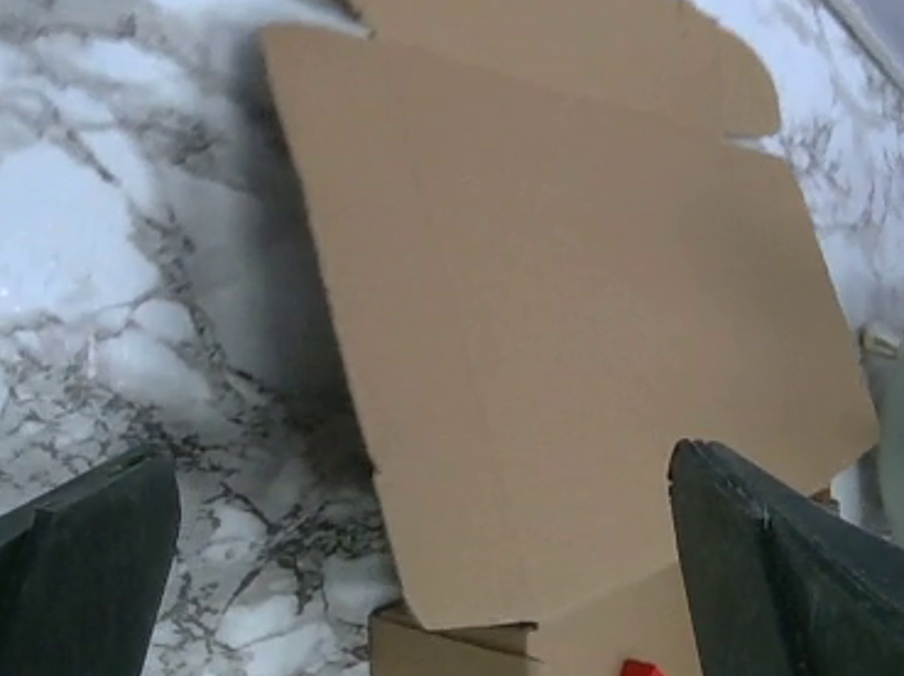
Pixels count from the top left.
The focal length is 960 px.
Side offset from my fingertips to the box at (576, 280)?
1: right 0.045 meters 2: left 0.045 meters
1: right 0.045 meters
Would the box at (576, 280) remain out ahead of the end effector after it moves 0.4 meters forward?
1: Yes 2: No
2: No
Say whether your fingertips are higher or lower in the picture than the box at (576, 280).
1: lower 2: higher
1: lower
